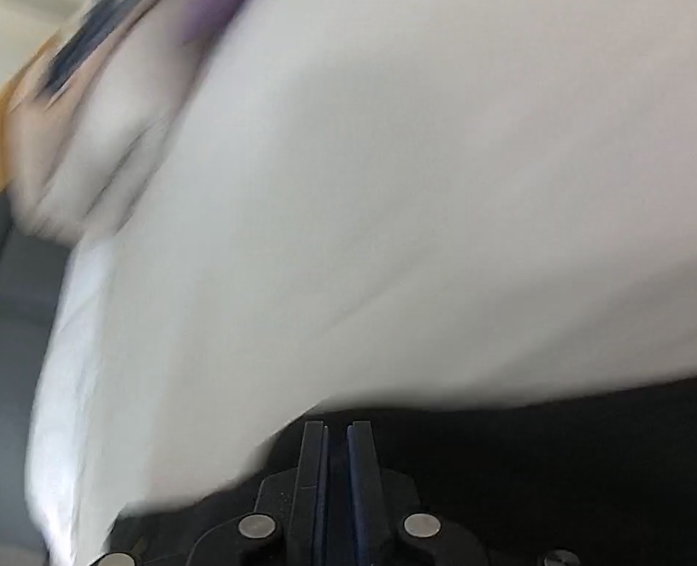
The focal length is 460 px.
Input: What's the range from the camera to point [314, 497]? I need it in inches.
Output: 3.4 in from the camera.
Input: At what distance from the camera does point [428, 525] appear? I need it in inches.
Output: 3.0 in, roughly.
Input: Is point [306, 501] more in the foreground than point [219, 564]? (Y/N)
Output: N
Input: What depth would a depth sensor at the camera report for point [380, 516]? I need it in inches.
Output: The camera is 3.1 in from point [380, 516].
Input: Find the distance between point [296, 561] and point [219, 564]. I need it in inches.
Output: About 0.6 in.
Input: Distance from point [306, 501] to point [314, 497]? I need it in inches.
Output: Around 0.1 in.
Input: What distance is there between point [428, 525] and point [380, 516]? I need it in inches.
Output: Best guess: 0.4 in.
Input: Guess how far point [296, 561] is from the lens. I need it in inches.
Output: Roughly 2.7 in.
